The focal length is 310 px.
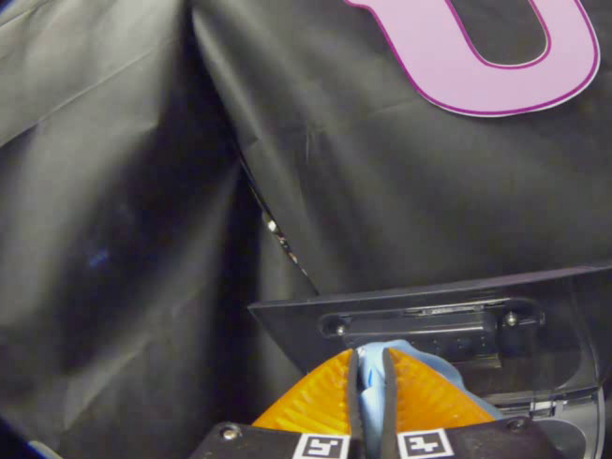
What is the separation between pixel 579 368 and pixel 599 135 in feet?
1.08

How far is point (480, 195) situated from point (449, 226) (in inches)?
2.85

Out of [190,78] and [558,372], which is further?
[190,78]

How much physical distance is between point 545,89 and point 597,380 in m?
0.40

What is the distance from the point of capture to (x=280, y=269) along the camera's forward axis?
0.49 m

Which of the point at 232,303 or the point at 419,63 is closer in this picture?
the point at 419,63

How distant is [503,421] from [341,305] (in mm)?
191

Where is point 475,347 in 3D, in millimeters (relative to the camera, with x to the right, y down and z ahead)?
(129, 109, 200)

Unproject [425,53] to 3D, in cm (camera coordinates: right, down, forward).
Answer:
(13.7, -26.1, 31.1)

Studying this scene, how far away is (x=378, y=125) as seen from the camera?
39.9 centimetres

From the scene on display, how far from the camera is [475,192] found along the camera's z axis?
0.38 meters

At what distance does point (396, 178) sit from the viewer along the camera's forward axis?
42.4 centimetres

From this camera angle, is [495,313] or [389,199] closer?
[495,313]

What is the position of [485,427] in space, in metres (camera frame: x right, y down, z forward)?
(0.044, 0.063, 0.056)

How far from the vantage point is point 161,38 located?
328 mm

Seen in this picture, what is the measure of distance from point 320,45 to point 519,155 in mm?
330

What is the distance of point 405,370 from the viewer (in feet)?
0.35

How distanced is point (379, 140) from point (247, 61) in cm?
24.2

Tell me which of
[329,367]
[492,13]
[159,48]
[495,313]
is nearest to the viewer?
[329,367]

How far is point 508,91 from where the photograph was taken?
283 mm

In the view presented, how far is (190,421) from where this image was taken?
0.32 meters

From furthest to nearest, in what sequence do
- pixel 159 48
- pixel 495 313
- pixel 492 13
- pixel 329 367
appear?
pixel 159 48
pixel 492 13
pixel 495 313
pixel 329 367

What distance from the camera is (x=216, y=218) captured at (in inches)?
16.17
